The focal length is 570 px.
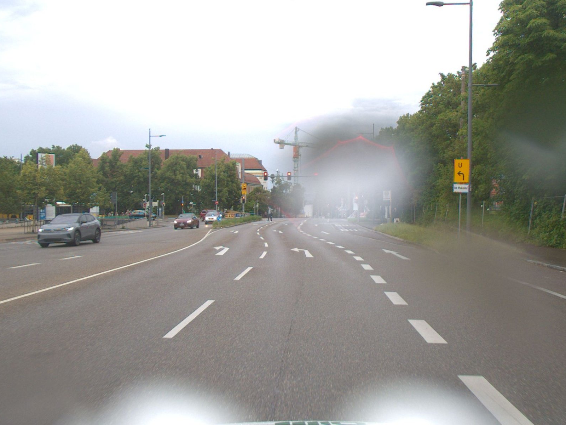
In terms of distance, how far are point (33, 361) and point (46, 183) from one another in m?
38.3

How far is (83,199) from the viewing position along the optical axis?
155 feet

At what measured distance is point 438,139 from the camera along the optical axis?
48.5 meters

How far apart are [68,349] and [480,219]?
31.9m

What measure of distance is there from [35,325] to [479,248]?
17252 mm

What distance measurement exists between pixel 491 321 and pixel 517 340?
4.58 ft

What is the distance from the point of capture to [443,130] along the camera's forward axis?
155ft

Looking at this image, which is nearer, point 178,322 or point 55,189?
point 178,322

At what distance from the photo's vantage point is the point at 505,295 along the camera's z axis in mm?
11294

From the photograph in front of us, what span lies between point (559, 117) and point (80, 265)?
65.0 feet

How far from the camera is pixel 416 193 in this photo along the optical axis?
52.4 m

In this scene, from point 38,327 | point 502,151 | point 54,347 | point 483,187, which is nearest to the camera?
point 54,347

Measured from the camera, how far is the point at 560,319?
875cm

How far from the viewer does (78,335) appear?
7117 millimetres

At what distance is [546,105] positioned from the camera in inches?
963

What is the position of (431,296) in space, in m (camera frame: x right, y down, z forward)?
(2.89, 1.56, 11.11)

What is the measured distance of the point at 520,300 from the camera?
10.7m

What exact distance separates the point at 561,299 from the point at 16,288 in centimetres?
1058

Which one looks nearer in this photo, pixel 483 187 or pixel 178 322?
pixel 178 322

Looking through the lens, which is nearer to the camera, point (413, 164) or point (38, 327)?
point (38, 327)

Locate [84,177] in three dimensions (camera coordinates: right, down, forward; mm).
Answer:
(-16446, -2788, 47490)

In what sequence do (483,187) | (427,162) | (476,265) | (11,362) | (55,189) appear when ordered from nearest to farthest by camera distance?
(11,362) < (476,265) < (483,187) < (55,189) < (427,162)

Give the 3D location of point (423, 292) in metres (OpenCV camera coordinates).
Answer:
(2.83, 1.53, 11.51)
